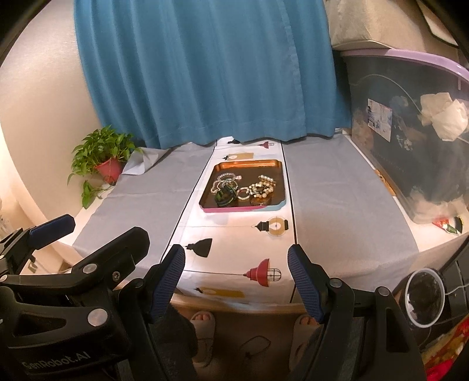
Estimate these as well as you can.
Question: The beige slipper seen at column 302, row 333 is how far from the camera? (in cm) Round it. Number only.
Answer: 52

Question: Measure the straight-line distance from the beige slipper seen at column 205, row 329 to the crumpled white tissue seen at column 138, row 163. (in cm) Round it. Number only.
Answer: 85

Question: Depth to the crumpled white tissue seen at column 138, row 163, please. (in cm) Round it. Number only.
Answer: 82

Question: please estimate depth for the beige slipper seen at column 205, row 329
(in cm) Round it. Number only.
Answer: 61

